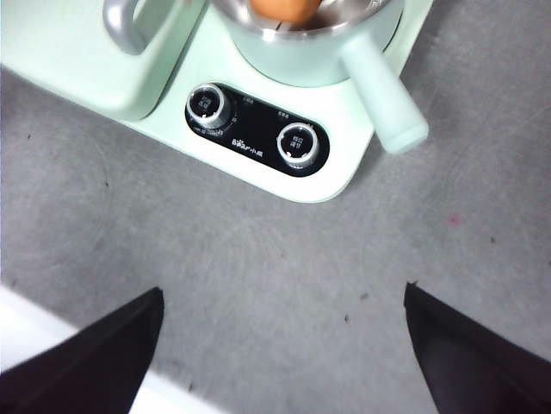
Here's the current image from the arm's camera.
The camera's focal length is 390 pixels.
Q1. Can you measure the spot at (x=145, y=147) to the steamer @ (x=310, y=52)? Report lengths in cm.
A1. Just about 22.2 cm.

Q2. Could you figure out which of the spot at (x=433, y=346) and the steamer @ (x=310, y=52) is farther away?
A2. The steamer @ (x=310, y=52), I'd say.

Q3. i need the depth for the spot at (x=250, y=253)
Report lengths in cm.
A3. About 38.3 cm.

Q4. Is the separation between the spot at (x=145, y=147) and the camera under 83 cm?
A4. Yes

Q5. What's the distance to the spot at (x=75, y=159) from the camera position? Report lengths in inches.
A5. Estimated at 16.6 in.

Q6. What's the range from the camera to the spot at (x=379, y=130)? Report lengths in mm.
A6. Roughly 260 mm from the viewpoint.

